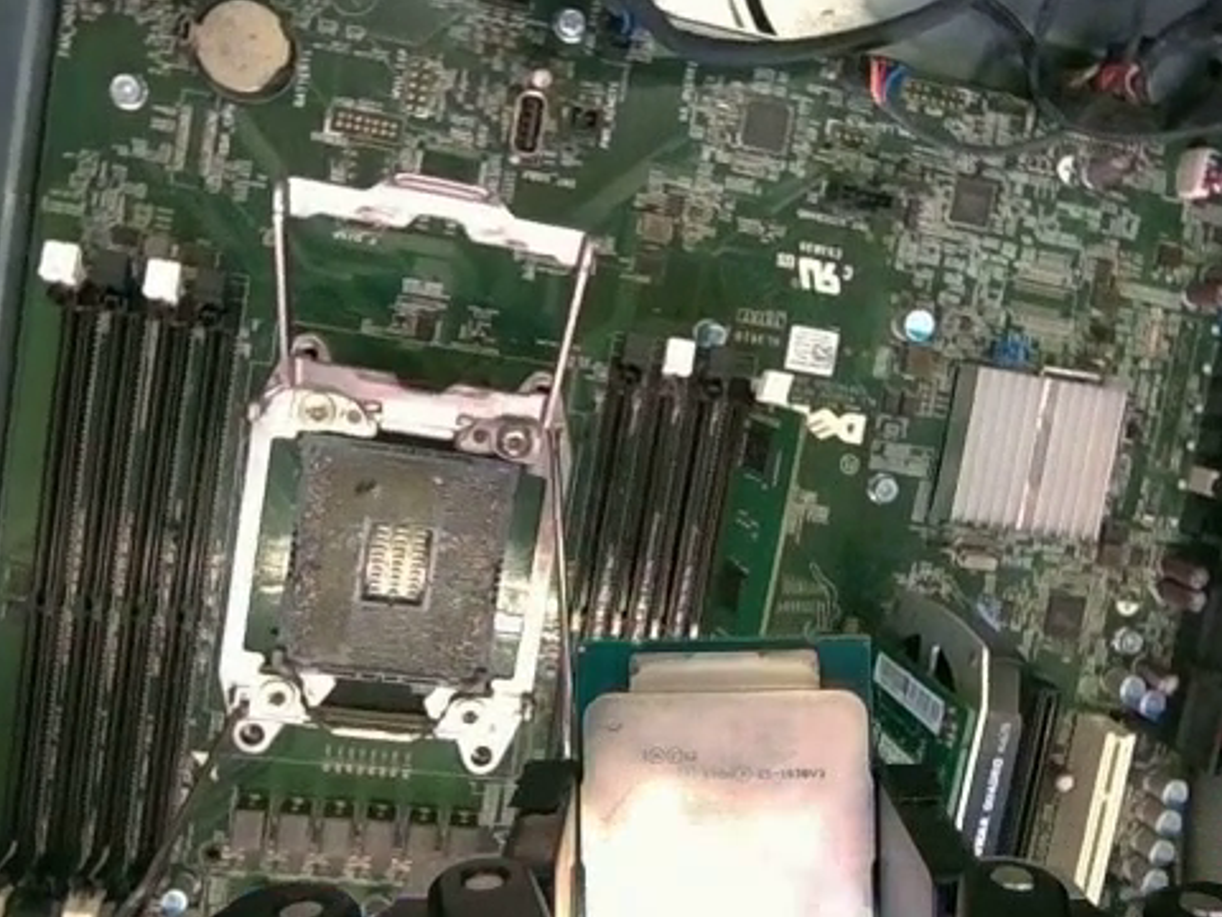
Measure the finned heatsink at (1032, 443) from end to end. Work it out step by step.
Actual span ~ 4.2 cm
Opposite edges: (1015, 531), (1045, 376)
Span in pixels = sqrt((1045 - 1015)**2 + (531 - 376)**2) = 158 px
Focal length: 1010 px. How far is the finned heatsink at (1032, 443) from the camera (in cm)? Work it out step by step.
Depth = focal length * actual span / span in pixels = 1010 * 4.2 / 158 = 26.8 cm
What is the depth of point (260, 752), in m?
0.246
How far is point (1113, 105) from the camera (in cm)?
26.2
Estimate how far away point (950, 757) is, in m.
0.204
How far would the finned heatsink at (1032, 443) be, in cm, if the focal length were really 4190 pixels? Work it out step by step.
Depth = focal length * actual span / span in pixels = 4190 * 4.2 / 158 = 111.4 cm
